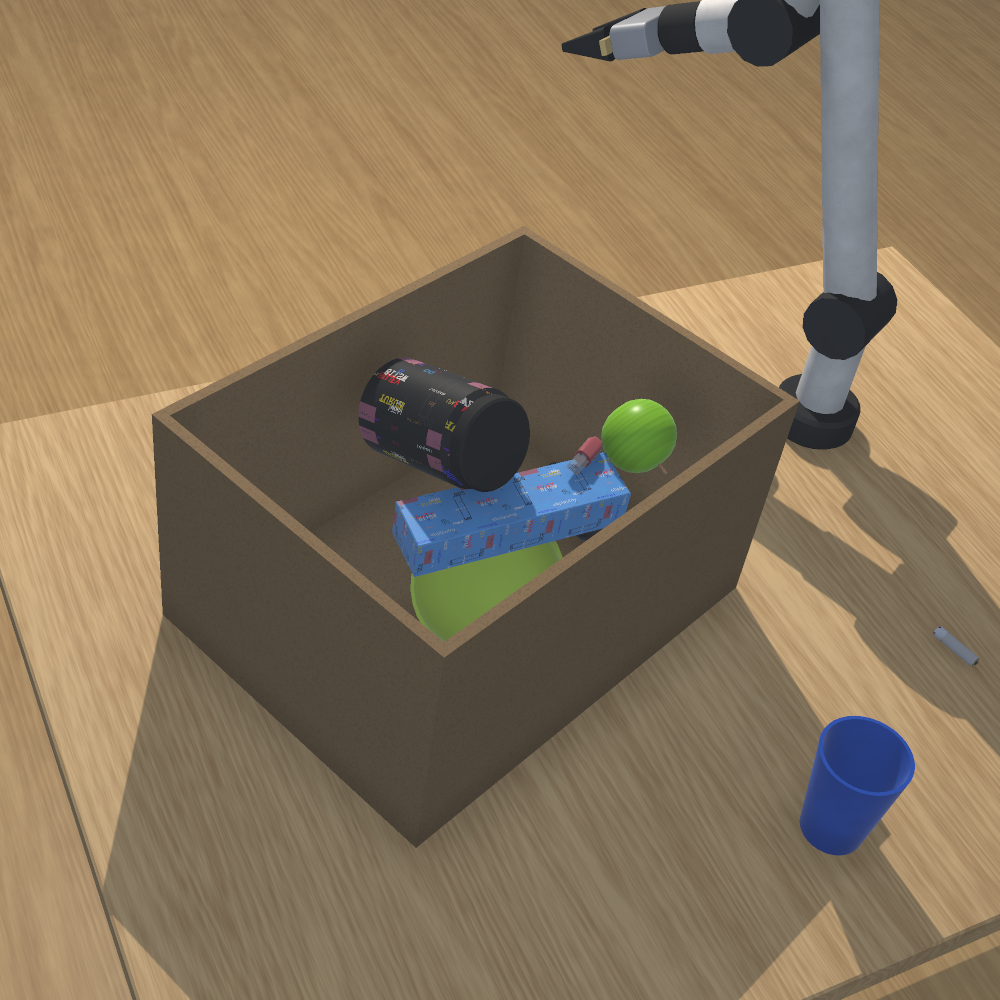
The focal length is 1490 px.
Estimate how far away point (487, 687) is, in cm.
103.0
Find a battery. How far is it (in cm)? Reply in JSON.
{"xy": [956, 646], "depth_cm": 130.0}
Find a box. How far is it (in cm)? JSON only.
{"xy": [508, 515], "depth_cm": 117.1}
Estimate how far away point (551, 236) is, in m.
3.117
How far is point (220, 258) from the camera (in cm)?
292.3
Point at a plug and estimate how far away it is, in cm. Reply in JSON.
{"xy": [585, 455], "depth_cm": 120.6}
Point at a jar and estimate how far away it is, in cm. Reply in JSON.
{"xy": [444, 424], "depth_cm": 113.9}
